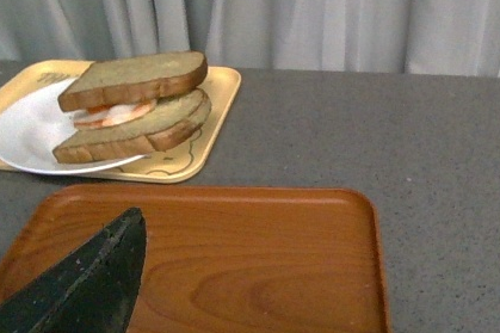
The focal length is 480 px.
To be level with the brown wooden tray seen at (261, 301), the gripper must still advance 16.5 cm.
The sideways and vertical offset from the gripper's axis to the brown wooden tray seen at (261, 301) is 4.0 cm to the left and 23.1 cm down.
